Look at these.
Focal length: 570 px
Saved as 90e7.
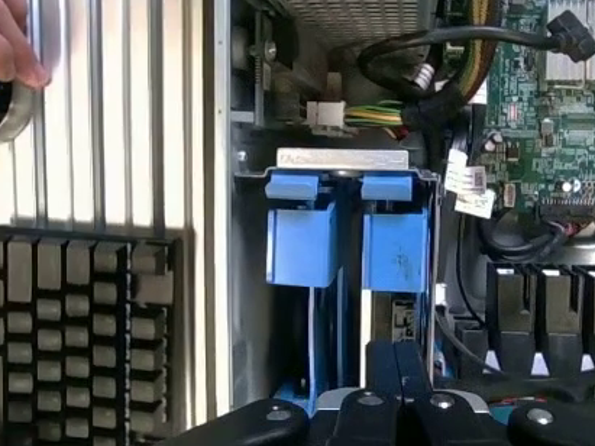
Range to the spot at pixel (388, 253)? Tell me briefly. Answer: 19.0 centimetres from the camera.
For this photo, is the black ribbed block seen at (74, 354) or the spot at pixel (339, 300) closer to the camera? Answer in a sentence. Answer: The spot at pixel (339, 300) is in front.
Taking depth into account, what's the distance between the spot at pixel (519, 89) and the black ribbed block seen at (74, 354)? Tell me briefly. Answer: ~30.7 centimetres
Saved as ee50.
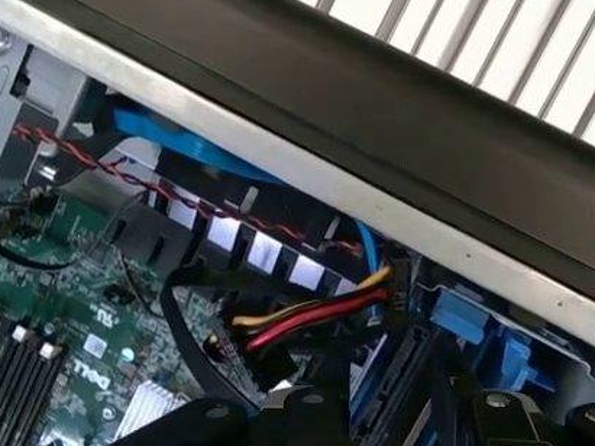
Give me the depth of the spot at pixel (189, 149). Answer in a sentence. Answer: Its depth is about 18.2 centimetres.
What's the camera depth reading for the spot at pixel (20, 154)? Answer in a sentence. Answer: I'd say 28.5 centimetres.
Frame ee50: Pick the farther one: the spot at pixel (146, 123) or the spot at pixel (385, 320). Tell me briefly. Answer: Probably the spot at pixel (146, 123).
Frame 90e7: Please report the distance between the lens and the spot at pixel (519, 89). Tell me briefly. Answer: 30.6 centimetres.
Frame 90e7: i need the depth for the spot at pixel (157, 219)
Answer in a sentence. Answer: I'd estimate 37.9 centimetres.
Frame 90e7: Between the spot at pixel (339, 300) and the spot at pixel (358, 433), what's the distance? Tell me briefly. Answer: Best guess: 14.2 centimetres.
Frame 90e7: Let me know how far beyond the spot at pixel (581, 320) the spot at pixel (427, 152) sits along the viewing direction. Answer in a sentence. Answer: The spot at pixel (427, 152) sits 4.1 centimetres further back.
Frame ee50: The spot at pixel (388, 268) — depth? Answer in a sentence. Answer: The camera is 16.4 centimetres from the spot at pixel (388, 268).
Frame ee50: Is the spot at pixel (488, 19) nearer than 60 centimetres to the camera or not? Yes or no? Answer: Yes.
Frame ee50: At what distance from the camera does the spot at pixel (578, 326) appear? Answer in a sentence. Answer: The camera is 15.2 centimetres from the spot at pixel (578, 326).
